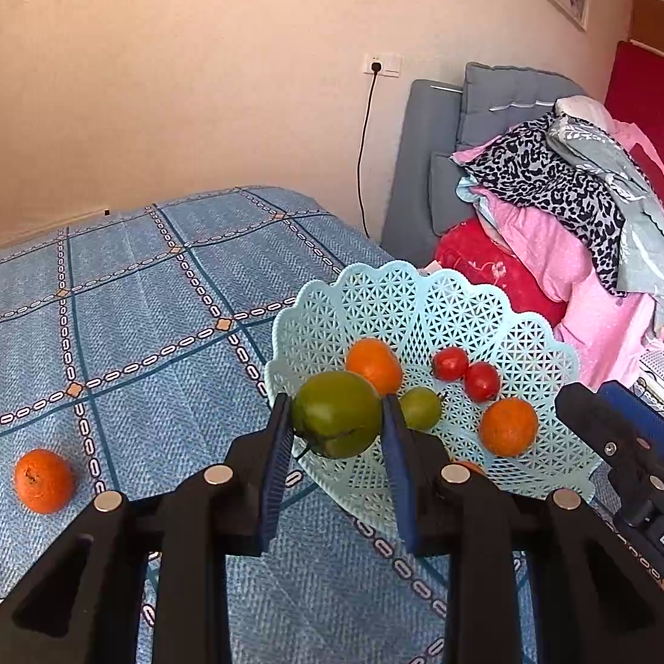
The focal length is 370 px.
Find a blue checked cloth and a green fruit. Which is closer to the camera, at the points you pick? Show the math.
Blue checked cloth: at (115, 343), depth ~ 25.4 cm
Green fruit: at (336, 411), depth ~ 11.0 cm
Comparison: 11.0 < 25.4
Answer: green fruit
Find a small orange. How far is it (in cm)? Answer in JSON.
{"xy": [42, 476], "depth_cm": 14.0}
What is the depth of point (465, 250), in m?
1.33
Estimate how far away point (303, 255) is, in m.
0.36
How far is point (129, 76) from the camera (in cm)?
73.2
